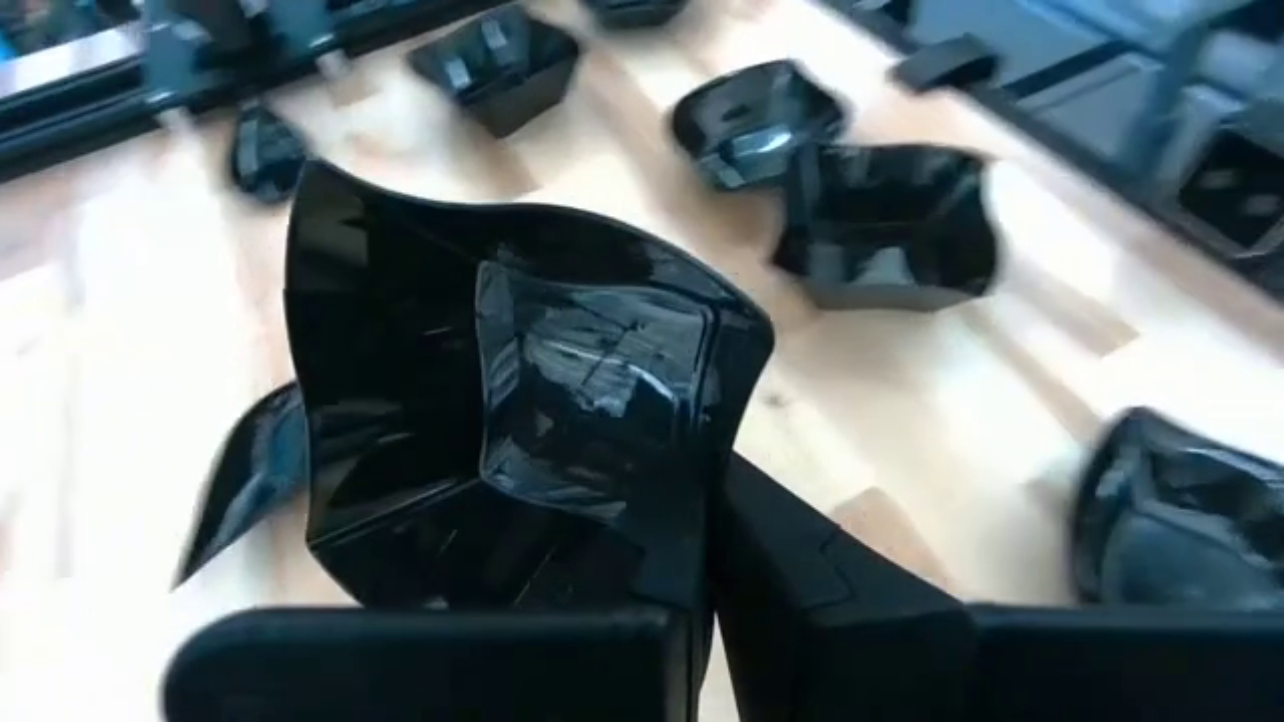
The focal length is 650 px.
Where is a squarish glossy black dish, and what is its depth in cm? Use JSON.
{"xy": [889, 241], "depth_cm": 29.9}
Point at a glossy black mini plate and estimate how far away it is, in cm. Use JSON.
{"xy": [502, 63], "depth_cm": 38.6}
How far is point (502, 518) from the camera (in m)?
0.129
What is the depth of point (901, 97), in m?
0.367
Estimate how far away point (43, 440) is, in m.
0.292
